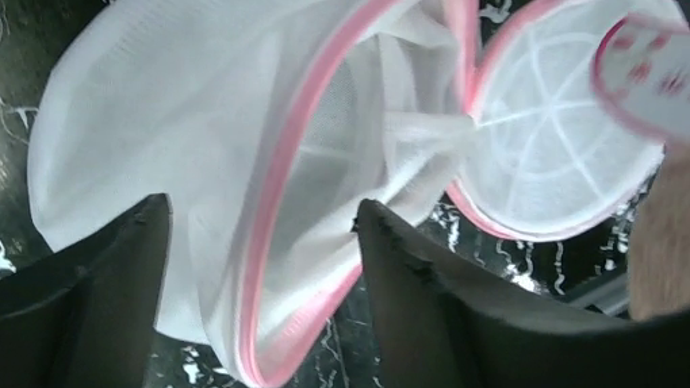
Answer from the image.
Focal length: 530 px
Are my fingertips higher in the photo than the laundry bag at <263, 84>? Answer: No.
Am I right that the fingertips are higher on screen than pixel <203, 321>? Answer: Yes.
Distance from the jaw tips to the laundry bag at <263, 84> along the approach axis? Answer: 1.5 inches.
